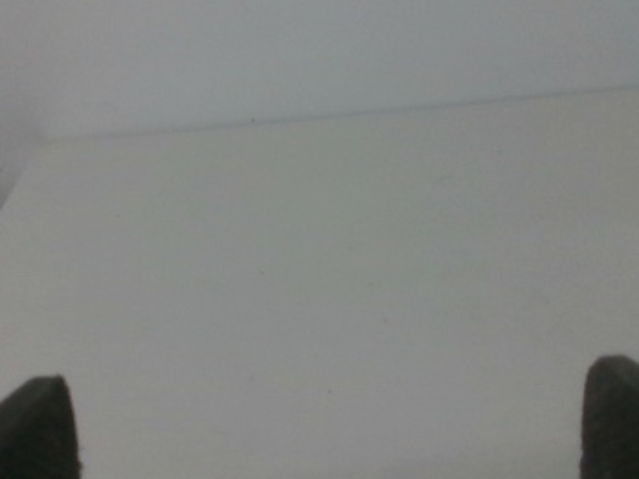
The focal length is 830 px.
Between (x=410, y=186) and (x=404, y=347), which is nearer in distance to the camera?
(x=404, y=347)

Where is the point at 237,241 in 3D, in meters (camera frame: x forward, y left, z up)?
(0.483, 0.048, -0.001)

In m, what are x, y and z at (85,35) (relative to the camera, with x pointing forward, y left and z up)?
(0.593, 0.168, 0.147)

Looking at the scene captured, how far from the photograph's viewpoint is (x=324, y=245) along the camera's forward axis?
0.471m

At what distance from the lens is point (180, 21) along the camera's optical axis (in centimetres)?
59.0

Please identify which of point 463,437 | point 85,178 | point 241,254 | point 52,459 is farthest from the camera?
point 85,178

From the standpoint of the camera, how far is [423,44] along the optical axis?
0.603 m

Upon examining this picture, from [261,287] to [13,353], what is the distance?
0.416ft

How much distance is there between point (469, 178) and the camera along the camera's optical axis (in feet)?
1.722

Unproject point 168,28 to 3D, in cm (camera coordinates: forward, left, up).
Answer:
(59.2, 10.9, 15.2)

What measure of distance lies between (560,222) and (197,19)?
0.293 meters

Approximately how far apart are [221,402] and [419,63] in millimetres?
338

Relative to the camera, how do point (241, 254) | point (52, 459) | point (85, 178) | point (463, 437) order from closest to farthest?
point (52, 459)
point (463, 437)
point (241, 254)
point (85, 178)

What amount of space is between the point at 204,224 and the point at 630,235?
243 mm

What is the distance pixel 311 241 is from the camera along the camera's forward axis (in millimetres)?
476

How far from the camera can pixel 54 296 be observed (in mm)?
450

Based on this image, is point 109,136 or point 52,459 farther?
point 109,136

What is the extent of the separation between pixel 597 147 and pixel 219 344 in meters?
0.294

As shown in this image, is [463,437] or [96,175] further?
[96,175]

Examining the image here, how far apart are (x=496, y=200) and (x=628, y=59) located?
0.201 m

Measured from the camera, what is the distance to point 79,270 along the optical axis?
470 millimetres

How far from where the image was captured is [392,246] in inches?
18.19

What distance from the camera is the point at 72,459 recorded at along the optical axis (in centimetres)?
11.8
